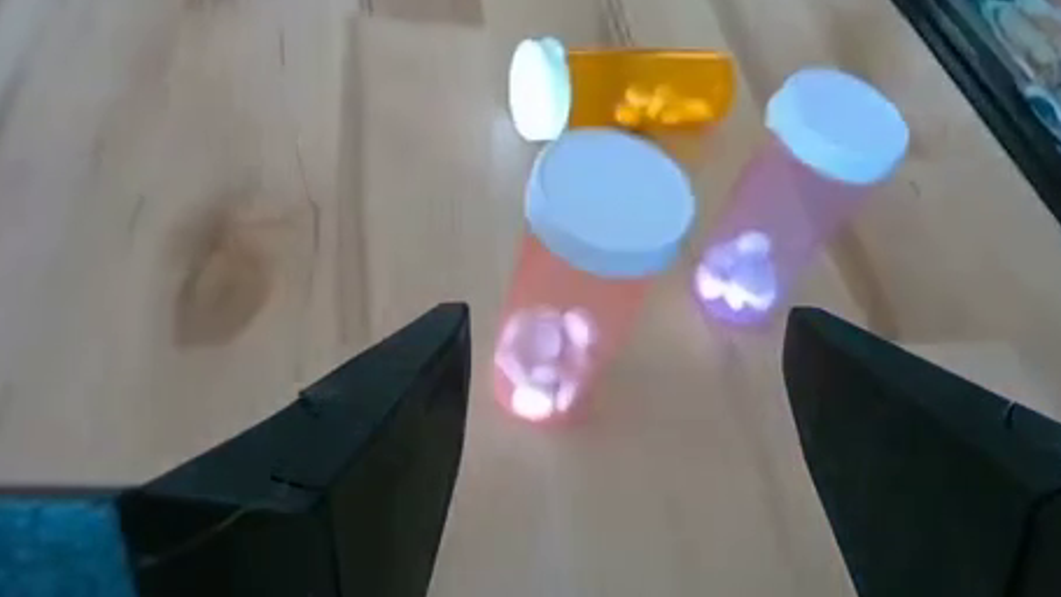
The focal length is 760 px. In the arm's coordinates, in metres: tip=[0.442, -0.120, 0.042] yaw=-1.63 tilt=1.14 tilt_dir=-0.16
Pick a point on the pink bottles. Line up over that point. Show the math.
Pink bottles: at (605, 253)
Going straight down, the gripper lands at: (561, 508)
Error right in the image ~ -0.008 m (measured in the arm's xy plane; from this camera angle, the point appears right of the landing spot)
Error up in the image ~ 0.011 m
Image right, in the arm's axes = (cos(yaw), sin(yaw)) = (cos(-1.63), sin(-1.63)) = (-0.059, -0.998)
Image up, in the arm's axes = (-sin(yaw), cos(yaw)) = (0.998, -0.059)
Move = error right * image right + error up * image up = -0.008 * (-0.059, -0.998) + 0.011 * (0.998, -0.059) = (0.011, 0.007) m
New position = tip + move = (0.442, -0.120) + (0.011, 0.007) = (0.453, -0.113) m
Length of the move = sqrt(0.011**2 + 0.007**2) = 0.013 m
Lined up already (within 0.02 m)? 0.013 < 0.02, so yes
